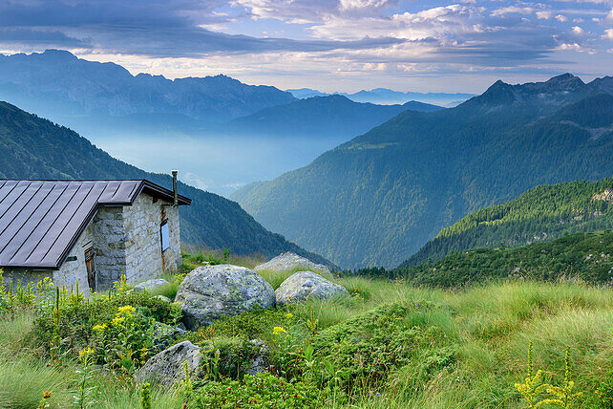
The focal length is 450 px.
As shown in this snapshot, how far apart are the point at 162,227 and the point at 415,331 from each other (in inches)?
700

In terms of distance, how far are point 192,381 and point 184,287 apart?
19.7 feet

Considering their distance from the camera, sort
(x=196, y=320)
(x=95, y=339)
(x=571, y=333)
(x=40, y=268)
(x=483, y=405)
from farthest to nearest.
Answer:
(x=40, y=268) → (x=196, y=320) → (x=95, y=339) → (x=571, y=333) → (x=483, y=405)

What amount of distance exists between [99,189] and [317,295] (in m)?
11.5

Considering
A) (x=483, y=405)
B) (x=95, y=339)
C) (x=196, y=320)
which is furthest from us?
(x=196, y=320)

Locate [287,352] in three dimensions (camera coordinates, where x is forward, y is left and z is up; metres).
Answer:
(5.83, 0.17, -1.79)

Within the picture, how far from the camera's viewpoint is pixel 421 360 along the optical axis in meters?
5.57

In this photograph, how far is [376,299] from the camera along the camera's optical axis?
11.4 m

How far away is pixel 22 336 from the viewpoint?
7.38m

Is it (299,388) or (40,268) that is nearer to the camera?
(299,388)

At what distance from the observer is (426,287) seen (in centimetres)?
1304

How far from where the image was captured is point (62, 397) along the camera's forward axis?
192 inches

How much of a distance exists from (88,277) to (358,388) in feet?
52.8

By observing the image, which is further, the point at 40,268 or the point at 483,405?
the point at 40,268

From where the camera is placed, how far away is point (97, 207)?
1869 cm

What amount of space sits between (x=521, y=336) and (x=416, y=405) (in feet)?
9.27

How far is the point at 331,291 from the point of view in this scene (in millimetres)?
11868

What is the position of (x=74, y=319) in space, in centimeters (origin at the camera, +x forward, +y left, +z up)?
(800, 352, -177)

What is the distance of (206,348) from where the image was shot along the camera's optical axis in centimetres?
597

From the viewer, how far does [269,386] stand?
4475mm

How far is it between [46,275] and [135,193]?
13.2 ft

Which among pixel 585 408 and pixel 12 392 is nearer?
pixel 585 408

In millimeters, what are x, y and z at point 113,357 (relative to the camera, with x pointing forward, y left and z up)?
(6938, 2551, -2068)
